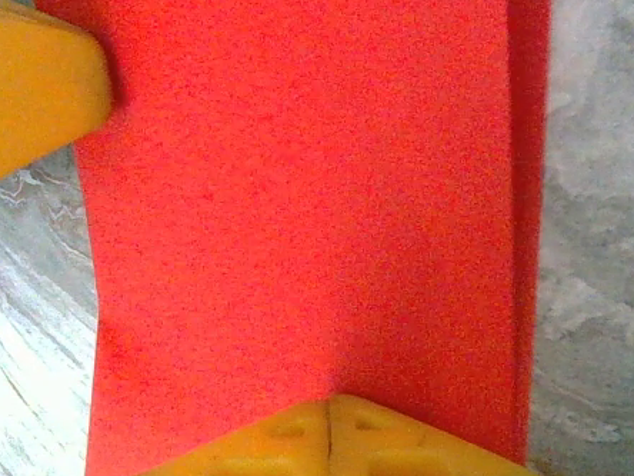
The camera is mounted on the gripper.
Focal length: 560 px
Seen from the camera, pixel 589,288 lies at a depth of 64 millimeters.
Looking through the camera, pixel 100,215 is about 116 millimeters away.
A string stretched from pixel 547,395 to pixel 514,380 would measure 4 millimeters.
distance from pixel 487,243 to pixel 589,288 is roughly 12 millimeters
